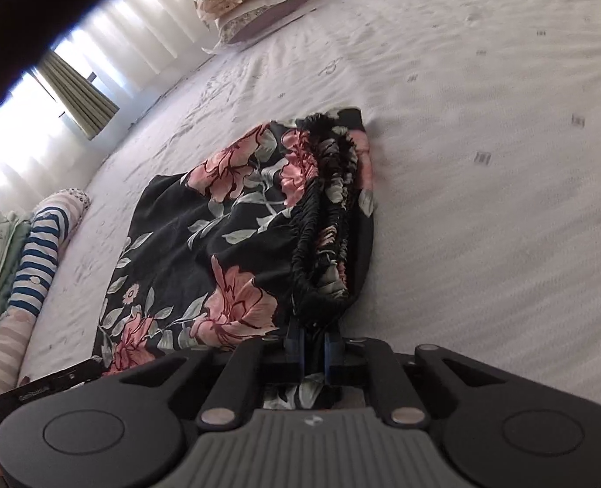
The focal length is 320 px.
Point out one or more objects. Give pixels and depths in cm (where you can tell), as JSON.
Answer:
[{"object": "pants", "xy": [213, 237]}, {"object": "gathered waistband", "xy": [322, 228], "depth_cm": 16.4}]

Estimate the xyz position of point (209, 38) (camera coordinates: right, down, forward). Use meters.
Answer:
(-0.475, -1.040, 1.369)

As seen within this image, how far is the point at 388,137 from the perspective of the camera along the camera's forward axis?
0.808ft

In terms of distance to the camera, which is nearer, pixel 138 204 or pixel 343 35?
pixel 138 204

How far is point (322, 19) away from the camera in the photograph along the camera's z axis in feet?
2.40

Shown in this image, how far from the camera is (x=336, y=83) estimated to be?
36.9cm

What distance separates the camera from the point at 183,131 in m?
0.65

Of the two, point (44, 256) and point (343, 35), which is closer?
point (343, 35)

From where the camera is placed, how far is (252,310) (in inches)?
6.46

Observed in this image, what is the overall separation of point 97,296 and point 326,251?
0.41 metres

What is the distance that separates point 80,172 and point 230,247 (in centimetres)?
172.1

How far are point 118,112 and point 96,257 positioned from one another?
1.50 meters

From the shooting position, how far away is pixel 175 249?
11.77 inches

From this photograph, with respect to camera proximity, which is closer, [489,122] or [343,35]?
[489,122]

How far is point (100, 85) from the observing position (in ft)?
4.70

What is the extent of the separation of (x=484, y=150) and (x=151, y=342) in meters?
0.26

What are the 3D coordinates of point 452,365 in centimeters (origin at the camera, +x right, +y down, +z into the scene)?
(4.0, 3.2, 7.5)

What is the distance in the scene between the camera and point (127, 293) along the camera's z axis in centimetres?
30.4
